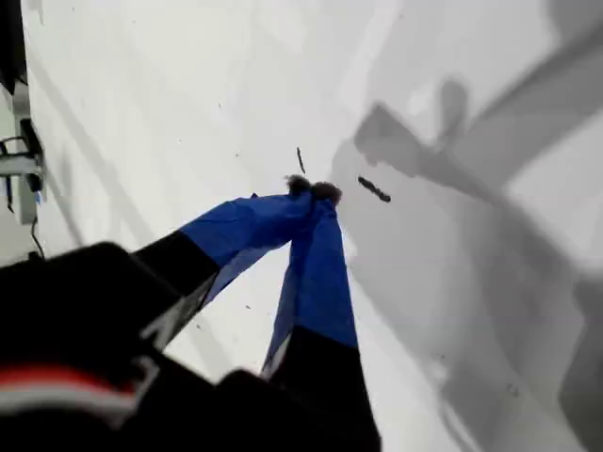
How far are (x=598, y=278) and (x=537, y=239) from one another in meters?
0.016

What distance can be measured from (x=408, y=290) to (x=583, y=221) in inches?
2.48

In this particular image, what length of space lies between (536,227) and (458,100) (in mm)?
39

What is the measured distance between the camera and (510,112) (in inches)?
4.57

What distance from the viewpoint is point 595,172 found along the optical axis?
10.5 centimetres

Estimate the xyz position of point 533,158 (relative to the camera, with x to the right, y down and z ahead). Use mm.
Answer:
(58, -17, 115)

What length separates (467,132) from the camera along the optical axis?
126 mm

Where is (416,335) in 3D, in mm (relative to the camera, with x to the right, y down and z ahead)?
(42, 38, 163)

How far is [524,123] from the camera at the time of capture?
4.50 inches

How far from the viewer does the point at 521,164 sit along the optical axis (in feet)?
0.386

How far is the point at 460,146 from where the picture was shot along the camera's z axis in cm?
12.9

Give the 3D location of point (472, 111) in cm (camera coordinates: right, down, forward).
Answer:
(4.6, -3.1, 12.4)

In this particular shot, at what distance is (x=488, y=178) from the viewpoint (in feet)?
0.412

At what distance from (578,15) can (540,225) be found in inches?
1.91

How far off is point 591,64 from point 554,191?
0.029m

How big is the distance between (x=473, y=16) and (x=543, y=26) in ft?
0.058

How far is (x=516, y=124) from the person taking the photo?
0.116 metres

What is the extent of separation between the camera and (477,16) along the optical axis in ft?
0.380
